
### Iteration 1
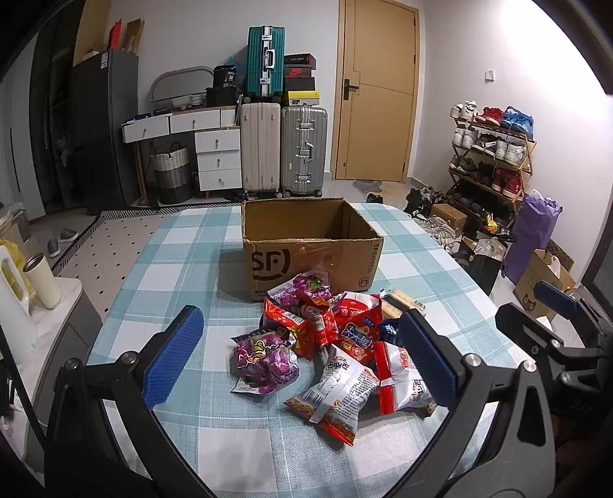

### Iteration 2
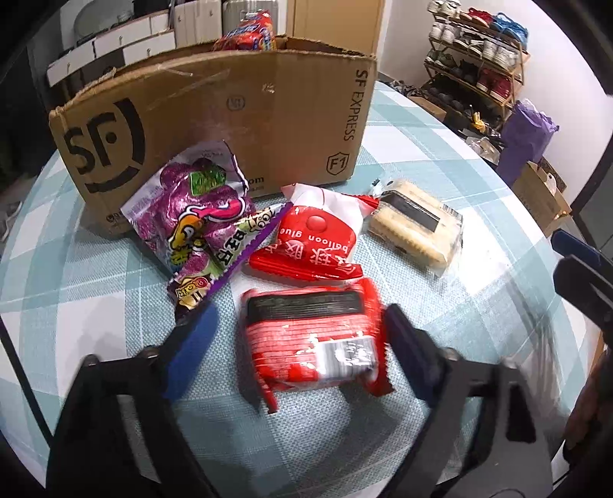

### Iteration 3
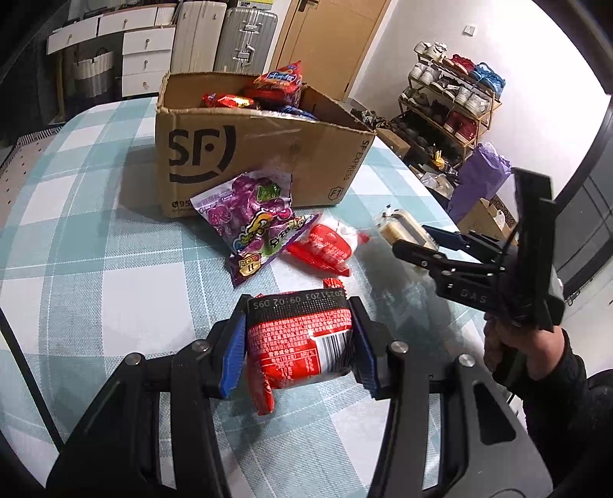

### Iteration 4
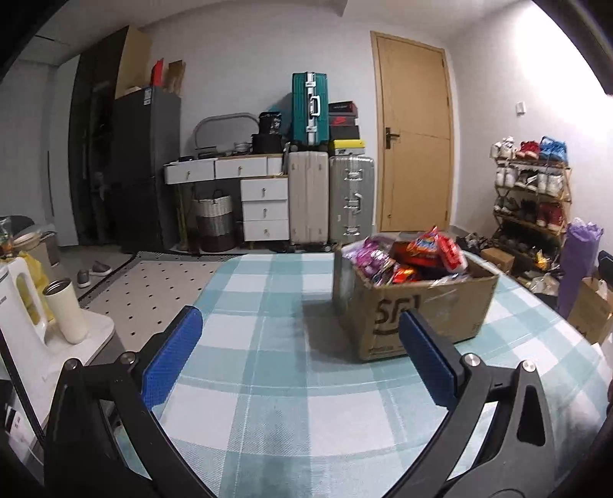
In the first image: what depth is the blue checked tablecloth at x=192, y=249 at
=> The camera's distance to the blue checked tablecloth at x=192, y=249 comes out to 45.3 centimeters.
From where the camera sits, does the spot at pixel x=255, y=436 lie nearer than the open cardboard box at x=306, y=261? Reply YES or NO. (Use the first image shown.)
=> YES.
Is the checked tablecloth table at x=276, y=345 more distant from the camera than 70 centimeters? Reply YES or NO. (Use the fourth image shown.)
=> NO.
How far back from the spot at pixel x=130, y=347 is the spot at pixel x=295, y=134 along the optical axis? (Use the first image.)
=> From the viewpoint, the spot at pixel x=295, y=134 is farther than the spot at pixel x=130, y=347 by approximately 137.9 centimeters.
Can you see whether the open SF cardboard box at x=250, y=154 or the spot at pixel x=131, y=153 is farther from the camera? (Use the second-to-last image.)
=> Of the open SF cardboard box at x=250, y=154 and the spot at pixel x=131, y=153, the one sitting further away is the spot at pixel x=131, y=153.
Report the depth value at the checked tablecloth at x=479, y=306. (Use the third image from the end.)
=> The checked tablecloth at x=479, y=306 sits 11.9 centimeters from the camera.
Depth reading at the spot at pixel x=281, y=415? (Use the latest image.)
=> The range from the camera to the spot at pixel x=281, y=415 is 18.5 centimeters.
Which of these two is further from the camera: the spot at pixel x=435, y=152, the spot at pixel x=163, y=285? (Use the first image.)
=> Given the spot at pixel x=435, y=152 and the spot at pixel x=163, y=285, the farther one from the lens is the spot at pixel x=435, y=152.
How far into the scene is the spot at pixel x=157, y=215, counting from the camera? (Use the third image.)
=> The spot at pixel x=157, y=215 appears at a camera distance of 20.4 centimeters.
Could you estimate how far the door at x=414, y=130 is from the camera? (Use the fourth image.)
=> The distance between the lens and the door at x=414, y=130 is 199.7 centimeters.
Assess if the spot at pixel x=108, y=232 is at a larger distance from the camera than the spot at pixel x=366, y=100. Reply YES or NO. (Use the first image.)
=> NO.
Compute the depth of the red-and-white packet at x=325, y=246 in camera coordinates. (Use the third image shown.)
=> The z-distance from the camera to the red-and-white packet at x=325, y=246 is 21.3 centimeters.
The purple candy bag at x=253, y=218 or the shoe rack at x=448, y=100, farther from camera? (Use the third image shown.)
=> Of the purple candy bag at x=253, y=218 and the shoe rack at x=448, y=100, the one with the larger depth is the shoe rack.
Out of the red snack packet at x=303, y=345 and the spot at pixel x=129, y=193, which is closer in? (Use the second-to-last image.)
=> For the red snack packet at x=303, y=345 versus the spot at pixel x=129, y=193, closer to the camera is the red snack packet at x=303, y=345.
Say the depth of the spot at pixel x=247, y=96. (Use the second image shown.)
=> The spot at pixel x=247, y=96 sits 8.5 centimeters from the camera.
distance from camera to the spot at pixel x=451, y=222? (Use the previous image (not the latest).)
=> The depth of the spot at pixel x=451, y=222 is 38.4 centimeters.
